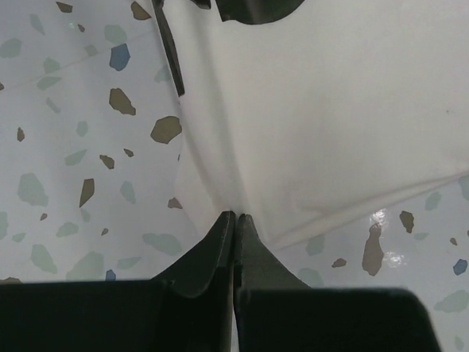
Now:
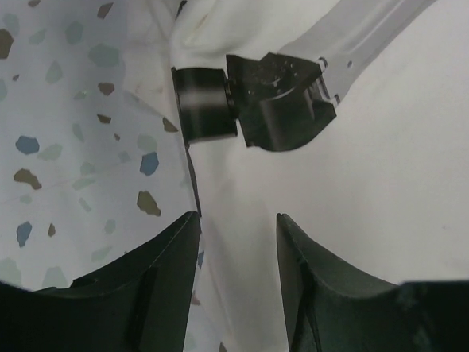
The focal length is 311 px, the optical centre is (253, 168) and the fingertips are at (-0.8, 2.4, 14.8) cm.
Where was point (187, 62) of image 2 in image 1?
out of view
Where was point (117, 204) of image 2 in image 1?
[87, 104]
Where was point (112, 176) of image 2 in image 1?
[79, 72]
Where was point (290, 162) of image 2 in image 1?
[272, 39]
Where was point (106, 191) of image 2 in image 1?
[74, 89]
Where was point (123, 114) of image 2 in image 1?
[86, 0]
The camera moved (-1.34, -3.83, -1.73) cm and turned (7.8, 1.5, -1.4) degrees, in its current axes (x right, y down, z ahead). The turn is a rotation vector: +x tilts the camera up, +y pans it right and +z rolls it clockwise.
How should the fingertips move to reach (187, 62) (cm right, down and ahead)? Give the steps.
Same point in image 1: out of view, so can't triangulate
Depth by eye ~ 16.4 cm
Right of the camera = (x - centre x) * depth / focal length = (187 - 253) * 16.4 / 311 = -3.5 cm
Down from the camera = (y - centre y) * depth / focal length = (62 - 168) * 16.4 / 311 = -5.6 cm
From the fingertips = (right, down, depth) - fingertips = (-3.5, -5.6, 16.4) - (-0.8, 2.4, 14.8) = (-2.7, -8.0, 1.6) cm
Between the fingers? no
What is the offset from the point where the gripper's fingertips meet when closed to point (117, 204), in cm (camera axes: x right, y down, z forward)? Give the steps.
Same point in image 1: (87, 104)
Lens distortion: small
Without the rotation = (87, 104) rotated by (-7.8, -1.5, 1.4) degrees = (81, 143)
Shift in y = 143 - 204 = -61 px
Pixels from centre = 143 - 168 = -25 px
Depth = (focal length * move down - pixels from centre * move ahead) / shift = (311 * (-3.83) - (-25) * (-1.73)) / (-61) = (-1191.13 - 43.25) / (-61) = -1234.38 / (-61) = 20.2 cm
Right of the camera ~ -9.0 cm
Down from the camera ~ 2.4 cm
From the fingertips = (right, down, depth) - fingertips = (-9.0, 2.4, 20.2) - (-0.8, 2.4, 14.8) = (-8.2, 0.0, 5.4) cm
Between the fingers? no
